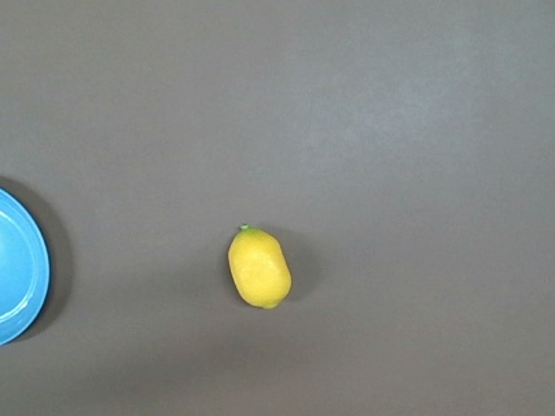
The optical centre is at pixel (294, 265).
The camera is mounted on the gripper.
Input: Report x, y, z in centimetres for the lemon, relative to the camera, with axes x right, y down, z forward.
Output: (-3.6, 0.4, 54.2)
